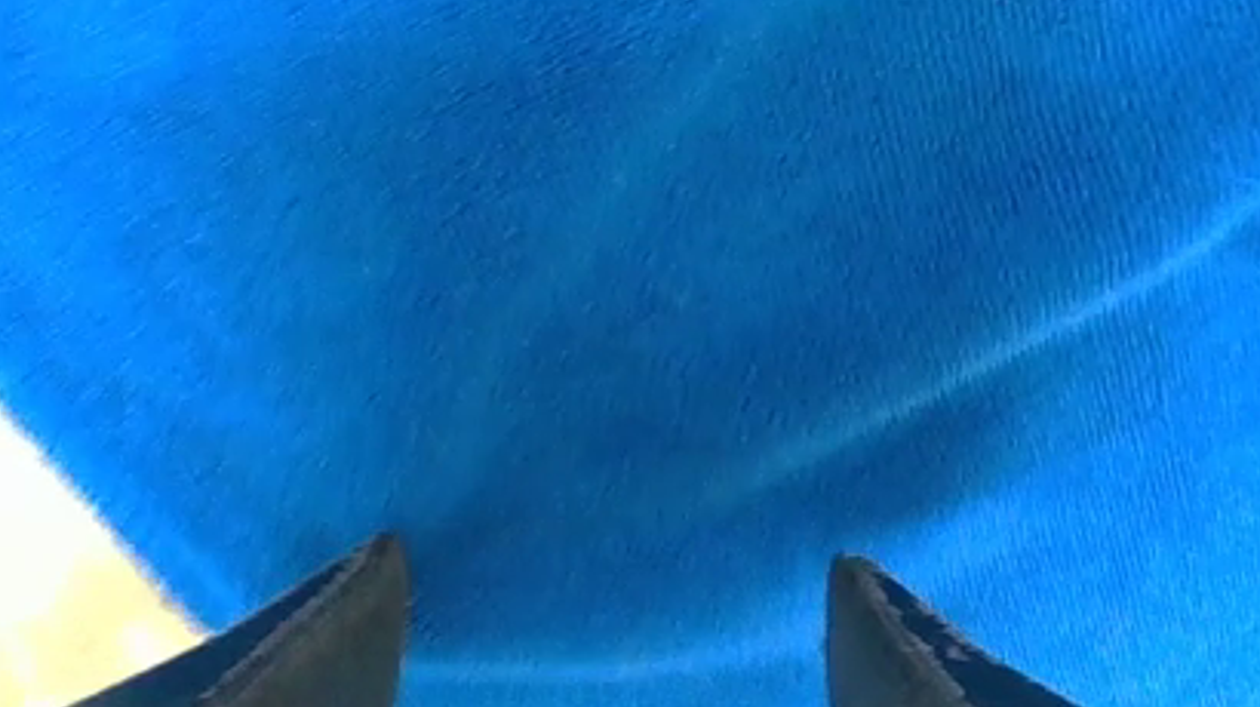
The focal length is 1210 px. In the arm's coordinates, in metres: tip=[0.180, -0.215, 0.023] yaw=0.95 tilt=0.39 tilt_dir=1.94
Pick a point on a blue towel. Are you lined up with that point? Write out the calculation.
Blue towel: pixel (646, 149)
Going straight down, the gripper lands at: (600, 535)
Error right in the image ≈ 0.007 m
Error up in the image ≈ 0.049 m
Image right, in the arm's axes = (cos(yaw), sin(yaw)) = (cos(0.95), sin(0.95)) = (0.582, 0.813)
Image up, in the arm's axes = (-sin(yaw), cos(yaw)) = (-0.813, 0.582)
Move = error right × image right + error up × image up = 0.007 × (0.582, 0.813) + 0.049 × (-0.813, 0.582) = (-0.036, 0.034) m
New position = tip + move = (0.180, -0.215) + (-0.036, 0.034) = (0.144, -0.181) m
Distance to move = √((-0.036)² + 0.034²) = 0.050 m
Lined up (within 0.02 m)? 0.050 ≥ 0.02, so no
